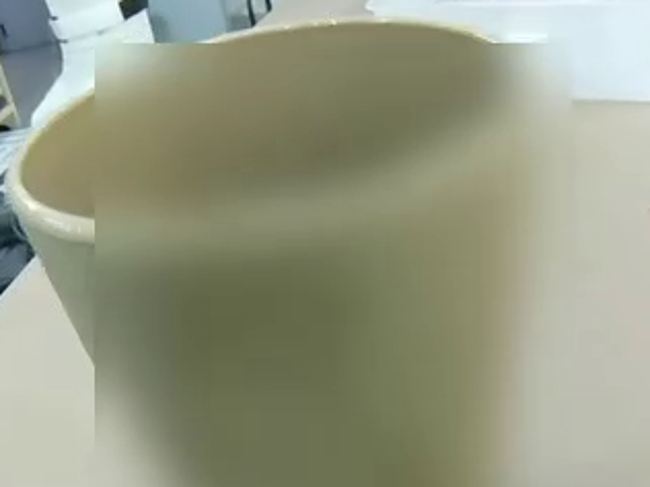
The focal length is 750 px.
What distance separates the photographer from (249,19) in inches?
156.67

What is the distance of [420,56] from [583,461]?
0.162 meters

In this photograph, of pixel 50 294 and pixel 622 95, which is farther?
pixel 622 95

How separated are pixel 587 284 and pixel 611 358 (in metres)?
0.050

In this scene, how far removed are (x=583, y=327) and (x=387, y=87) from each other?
18.9 cm

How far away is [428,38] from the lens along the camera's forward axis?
140mm

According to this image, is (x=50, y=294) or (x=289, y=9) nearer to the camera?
(x=50, y=294)

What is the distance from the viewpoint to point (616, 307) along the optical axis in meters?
0.305

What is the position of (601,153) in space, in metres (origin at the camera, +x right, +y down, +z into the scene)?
(0.163, -0.057, 0.424)

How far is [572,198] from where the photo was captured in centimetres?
38.5

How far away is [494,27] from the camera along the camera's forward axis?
1.572ft

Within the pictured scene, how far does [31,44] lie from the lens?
14.823ft

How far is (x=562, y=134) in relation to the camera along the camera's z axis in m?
0.441

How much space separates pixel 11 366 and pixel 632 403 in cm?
27.6

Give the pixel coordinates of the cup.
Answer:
[291,348]

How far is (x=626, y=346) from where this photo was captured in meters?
0.283

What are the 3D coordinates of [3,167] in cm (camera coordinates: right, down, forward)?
(-42.8, -11.1, 94.2)
